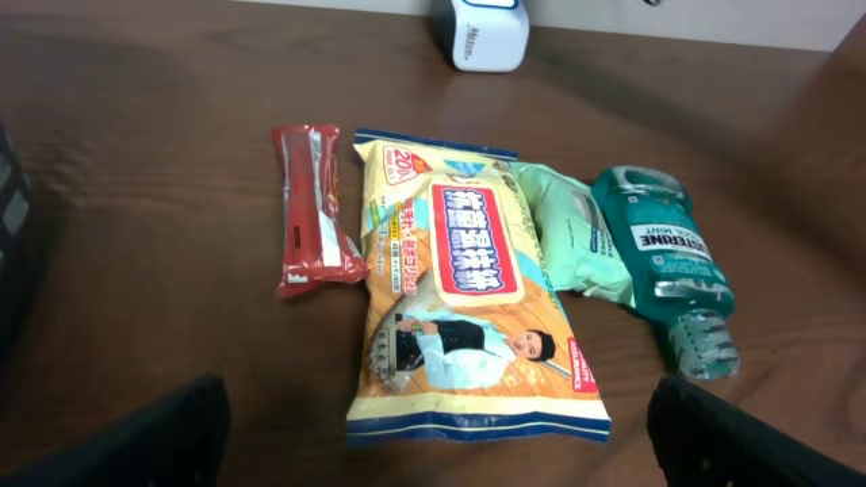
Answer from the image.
Q: Tell me whether the jaws would still fall short of the bottle near (684,296) once pushed 9 in along their axis. Answer yes or no.
A: no
Q: Right or left: which way to slide the gripper toward the bottle near (684,296)?
A: right
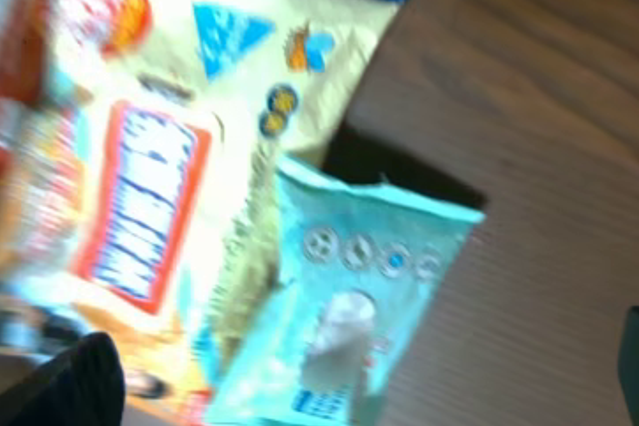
Q: Tell me whether the jaws would still fall short of the packet near (373,237) once pushed 2 in along their axis. Answer yes or no.
A: yes
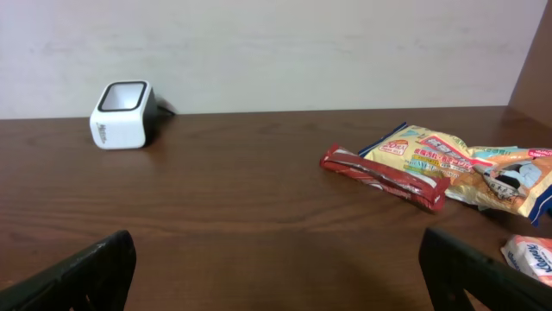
Q: Tell me whether the jaws would still fall short of the packet near (420,189) once pushed 3 in along their axis. Answer yes or no.
A: yes
